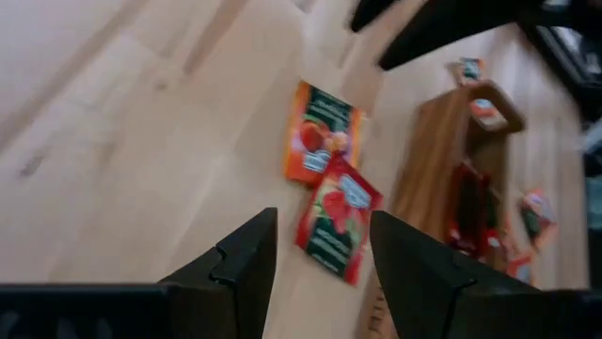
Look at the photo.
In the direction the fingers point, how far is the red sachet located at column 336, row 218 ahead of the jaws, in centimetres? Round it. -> The red sachet located at column 336, row 218 is 9 centimetres ahead.
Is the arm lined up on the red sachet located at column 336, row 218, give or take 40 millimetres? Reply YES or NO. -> NO
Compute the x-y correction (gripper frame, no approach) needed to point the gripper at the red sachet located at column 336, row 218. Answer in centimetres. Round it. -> The gripper should go 1 centimetre right and 5 centimetres down.
